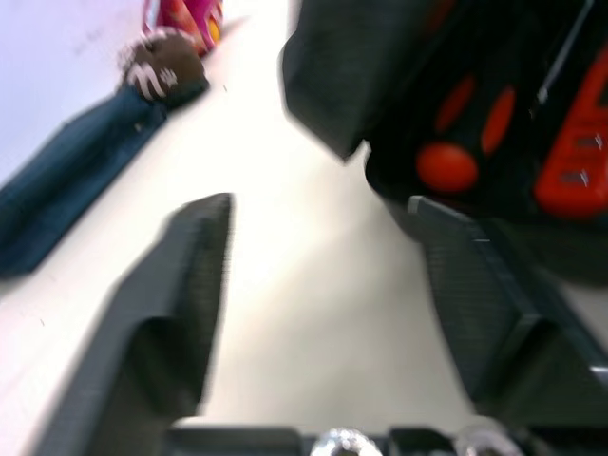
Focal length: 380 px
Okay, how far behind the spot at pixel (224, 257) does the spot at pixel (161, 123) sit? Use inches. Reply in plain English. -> Looks like 13.1 in.
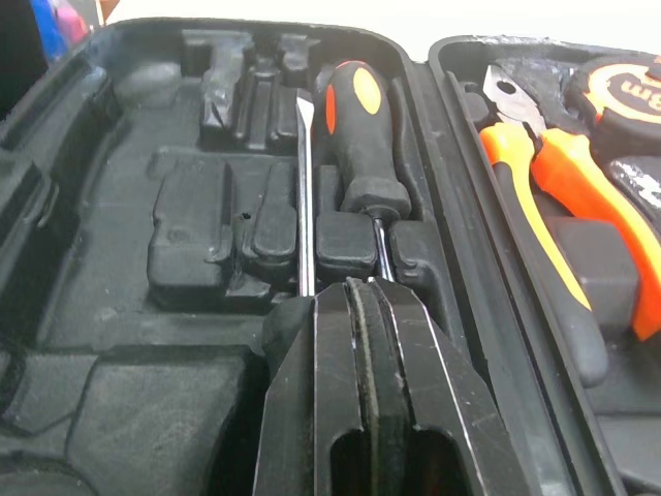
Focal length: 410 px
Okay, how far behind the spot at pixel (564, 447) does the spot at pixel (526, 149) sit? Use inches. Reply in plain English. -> Looks like 2.6 in.
